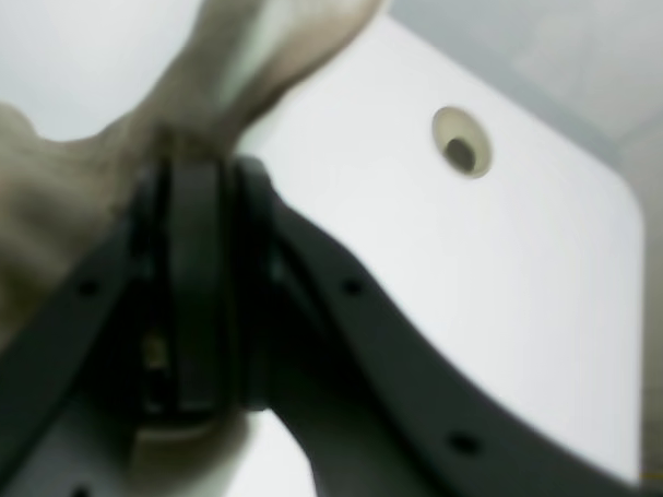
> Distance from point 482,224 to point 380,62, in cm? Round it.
Going straight from point 380,62 to point 482,224 covers 15 cm.
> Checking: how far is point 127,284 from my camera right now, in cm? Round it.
Measured from the camera, point 127,284 is 8 cm away.
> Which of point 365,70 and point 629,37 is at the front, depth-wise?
In the depth comparison of point 365,70 and point 629,37, the closer one is point 365,70.
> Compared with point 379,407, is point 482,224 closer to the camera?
Nope.
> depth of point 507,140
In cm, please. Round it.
In camera coordinates, point 507,140 has a depth of 55 cm.
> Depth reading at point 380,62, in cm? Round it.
The camera sees point 380,62 at a depth of 49 cm.
